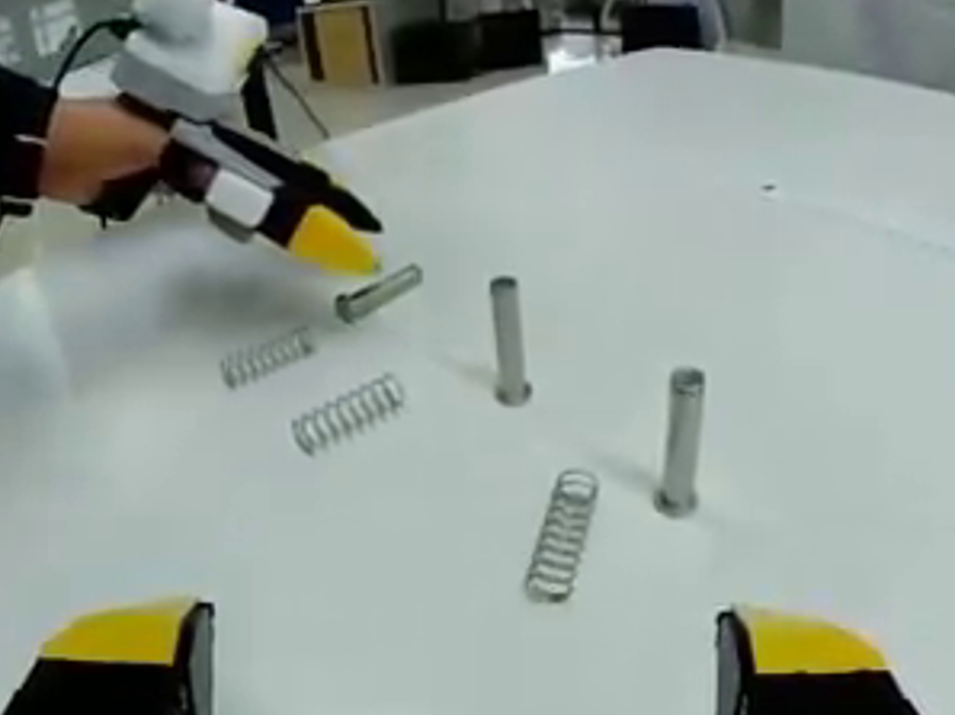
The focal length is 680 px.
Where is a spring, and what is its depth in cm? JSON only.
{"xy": [376, 402], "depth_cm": 31.8}
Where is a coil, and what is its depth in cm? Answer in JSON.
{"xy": [248, 363], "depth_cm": 36.1}
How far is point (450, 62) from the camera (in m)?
4.876
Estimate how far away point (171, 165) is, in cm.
32.4
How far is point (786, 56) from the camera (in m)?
1.053
